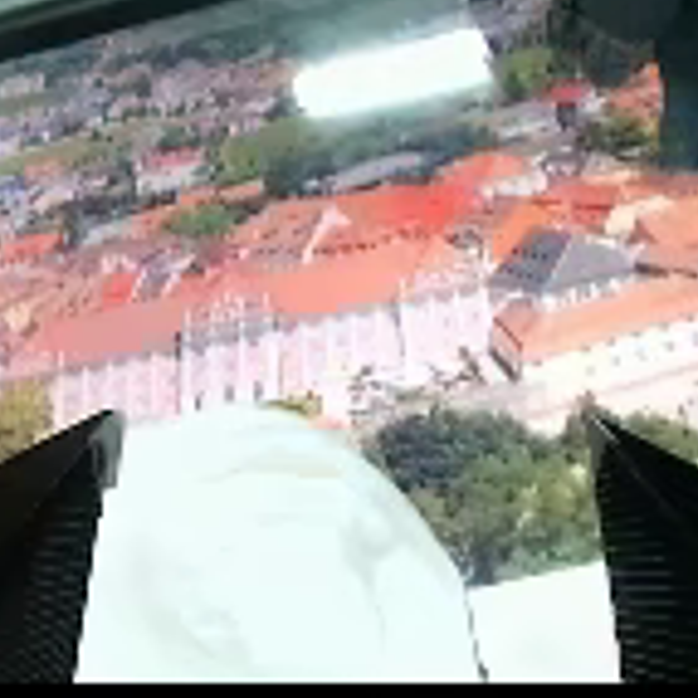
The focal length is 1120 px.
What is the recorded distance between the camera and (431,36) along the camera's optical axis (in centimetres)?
89.7

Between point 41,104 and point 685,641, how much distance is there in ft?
2.934

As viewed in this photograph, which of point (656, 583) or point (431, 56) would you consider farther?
point (431, 56)

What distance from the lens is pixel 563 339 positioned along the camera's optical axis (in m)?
0.685

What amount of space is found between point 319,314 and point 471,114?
207 millimetres

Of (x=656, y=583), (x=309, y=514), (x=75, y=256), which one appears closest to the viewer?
(x=656, y=583)

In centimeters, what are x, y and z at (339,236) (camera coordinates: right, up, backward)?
(-0.7, 7.8, -78.0)

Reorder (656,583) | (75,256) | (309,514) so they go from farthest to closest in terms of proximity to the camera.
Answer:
(75,256) → (309,514) → (656,583)

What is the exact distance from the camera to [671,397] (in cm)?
64.3

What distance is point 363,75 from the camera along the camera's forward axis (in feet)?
2.907

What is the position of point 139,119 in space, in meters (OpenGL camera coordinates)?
(-0.172, 0.188, -0.913)

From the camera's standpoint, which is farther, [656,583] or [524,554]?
[524,554]

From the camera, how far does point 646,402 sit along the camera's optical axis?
0.644 metres

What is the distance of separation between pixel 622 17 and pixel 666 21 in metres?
0.026

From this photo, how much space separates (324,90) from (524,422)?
0.360m

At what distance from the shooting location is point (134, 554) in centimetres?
58.9

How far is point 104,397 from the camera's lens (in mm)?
734

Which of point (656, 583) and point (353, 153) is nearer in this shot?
point (656, 583)

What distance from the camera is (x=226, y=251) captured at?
79.5 centimetres

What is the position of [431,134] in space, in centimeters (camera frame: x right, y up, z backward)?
(6.1, 15.9, -82.4)

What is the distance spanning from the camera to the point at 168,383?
0.730 metres

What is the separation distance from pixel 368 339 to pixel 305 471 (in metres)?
0.135

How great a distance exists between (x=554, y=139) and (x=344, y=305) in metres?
0.199
